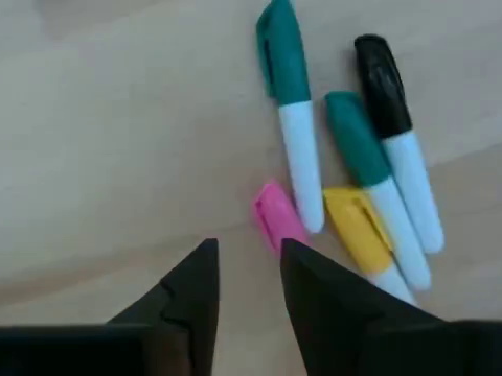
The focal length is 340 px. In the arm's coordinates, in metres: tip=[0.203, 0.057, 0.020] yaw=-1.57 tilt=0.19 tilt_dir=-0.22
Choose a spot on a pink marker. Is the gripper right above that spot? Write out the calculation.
Pink marker: at (273, 215)
Spot straight below the gripper: (234, 220)
Gap right in the image: about 0.016 m
Gap up in the image: about 0.003 m
Image right, in the arm's axes = (cos(yaw), sin(yaw)) = (cos(-1.57), sin(-1.57)) = (0.001, -1.000)
Image up, in the arm's axes = (-sin(yaw), cos(yaw)) = (1.000, 0.001)
Move = gap right * image right + gap up * image up = 0.016 * (0.001, -1.000) + 0.003 * (1.000, 0.001) = (0.003, -0.016) m
New position = tip + move = (0.203, 0.057) + (0.003, -0.016) = (0.206, 0.041) m
Distance to move = sqrt(0.003^2 + (-0.016)^2) = 0.016 m
Lined up (within 0.02 m)? 0.016 < 0.02, so yes
